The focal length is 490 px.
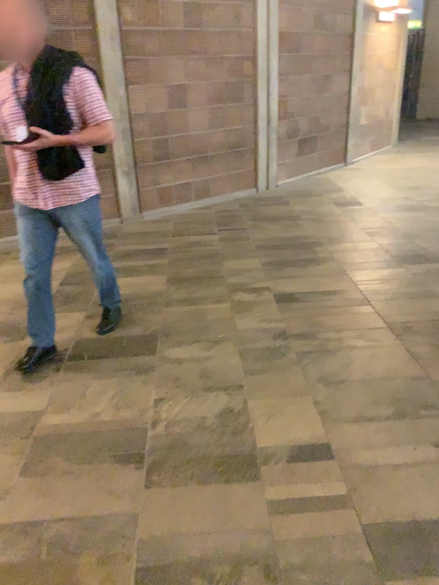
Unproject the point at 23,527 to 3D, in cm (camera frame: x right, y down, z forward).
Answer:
(-68, 84, 169)

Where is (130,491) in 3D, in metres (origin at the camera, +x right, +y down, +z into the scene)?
(-0.33, 0.77, 1.82)

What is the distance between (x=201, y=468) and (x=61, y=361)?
3.77 ft

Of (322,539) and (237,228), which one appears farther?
(237,228)

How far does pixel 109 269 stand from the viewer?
2855 mm

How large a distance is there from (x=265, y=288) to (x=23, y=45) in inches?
81.5

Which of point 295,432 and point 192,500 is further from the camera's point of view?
point 295,432

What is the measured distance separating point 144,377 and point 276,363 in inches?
27.5

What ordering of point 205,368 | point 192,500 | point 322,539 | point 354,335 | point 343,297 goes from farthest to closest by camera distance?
point 343,297 → point 354,335 → point 205,368 → point 192,500 → point 322,539

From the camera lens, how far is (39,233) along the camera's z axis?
2.53 m

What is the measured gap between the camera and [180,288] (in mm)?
3518

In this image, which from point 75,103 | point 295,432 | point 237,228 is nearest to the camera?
point 295,432

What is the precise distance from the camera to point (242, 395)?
2.33 m

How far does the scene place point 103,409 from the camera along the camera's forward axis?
7.47ft

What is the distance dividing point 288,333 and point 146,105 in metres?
3.19

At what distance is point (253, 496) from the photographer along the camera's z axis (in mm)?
1777

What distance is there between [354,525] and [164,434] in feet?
2.79

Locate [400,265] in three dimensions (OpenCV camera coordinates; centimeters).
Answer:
(139, -16, 372)

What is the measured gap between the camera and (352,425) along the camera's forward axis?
2100mm

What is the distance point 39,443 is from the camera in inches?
81.4

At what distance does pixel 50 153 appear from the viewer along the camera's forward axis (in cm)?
237

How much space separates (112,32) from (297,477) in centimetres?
424

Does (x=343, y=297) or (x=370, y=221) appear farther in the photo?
(x=370, y=221)
